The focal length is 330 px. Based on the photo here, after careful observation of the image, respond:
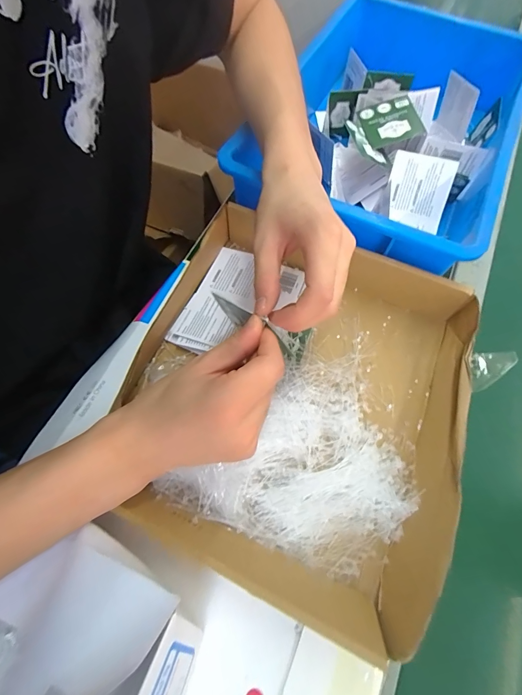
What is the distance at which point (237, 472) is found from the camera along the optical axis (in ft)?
0.89

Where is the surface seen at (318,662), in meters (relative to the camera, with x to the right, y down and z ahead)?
(0.043, 0.235, 0.239)

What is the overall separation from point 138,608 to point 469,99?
2.100 feet

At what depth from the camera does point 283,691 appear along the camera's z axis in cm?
23.3

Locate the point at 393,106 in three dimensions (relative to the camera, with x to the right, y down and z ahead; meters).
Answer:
(0.160, -0.291, 0.404)

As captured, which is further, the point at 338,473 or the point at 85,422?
the point at 85,422

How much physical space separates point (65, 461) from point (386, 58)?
0.70 meters

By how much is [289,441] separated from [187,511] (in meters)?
0.10

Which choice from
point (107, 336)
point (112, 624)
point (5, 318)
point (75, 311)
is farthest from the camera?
point (107, 336)

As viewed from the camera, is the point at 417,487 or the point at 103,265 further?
the point at 103,265

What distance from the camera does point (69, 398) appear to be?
0.34 metres

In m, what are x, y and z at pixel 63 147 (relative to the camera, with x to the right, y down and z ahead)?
(-0.153, -0.155, 0.256)

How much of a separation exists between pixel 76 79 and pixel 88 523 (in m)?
0.30

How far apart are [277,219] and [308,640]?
0.32 metres

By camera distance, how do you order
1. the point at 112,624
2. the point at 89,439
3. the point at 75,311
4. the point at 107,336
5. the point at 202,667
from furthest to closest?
the point at 107,336, the point at 75,311, the point at 202,667, the point at 89,439, the point at 112,624

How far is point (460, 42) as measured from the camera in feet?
1.57

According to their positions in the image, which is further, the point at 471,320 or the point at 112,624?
the point at 471,320

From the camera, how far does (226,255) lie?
1.267 feet

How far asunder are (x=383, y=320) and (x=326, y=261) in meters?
0.18

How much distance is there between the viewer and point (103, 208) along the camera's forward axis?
1.010 feet

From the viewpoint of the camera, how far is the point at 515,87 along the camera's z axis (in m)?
0.43

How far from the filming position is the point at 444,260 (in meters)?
0.31

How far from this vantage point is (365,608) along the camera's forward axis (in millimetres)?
233
